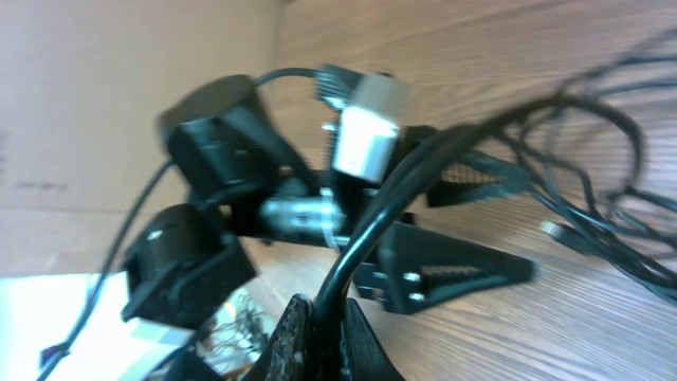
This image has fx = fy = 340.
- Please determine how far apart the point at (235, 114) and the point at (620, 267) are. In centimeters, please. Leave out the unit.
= 36.7
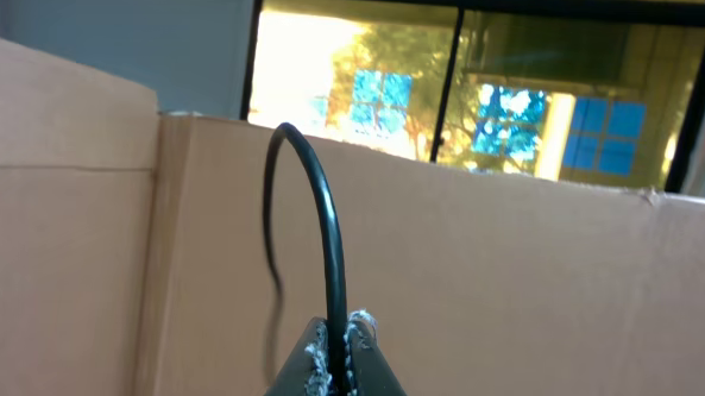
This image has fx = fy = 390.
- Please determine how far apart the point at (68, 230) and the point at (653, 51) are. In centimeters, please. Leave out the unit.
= 276.2
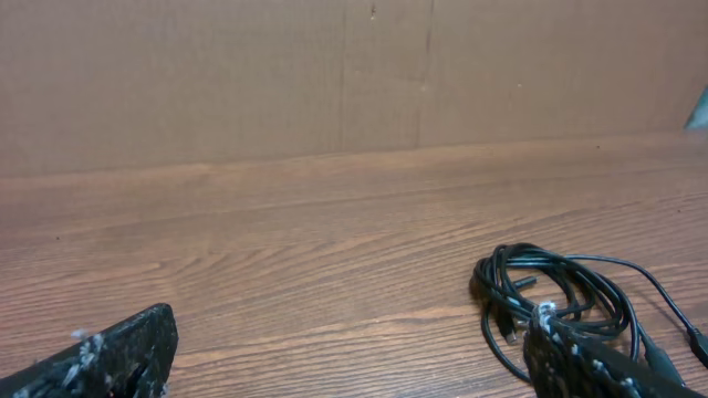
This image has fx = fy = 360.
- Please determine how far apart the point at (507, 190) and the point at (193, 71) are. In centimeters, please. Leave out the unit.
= 49.7
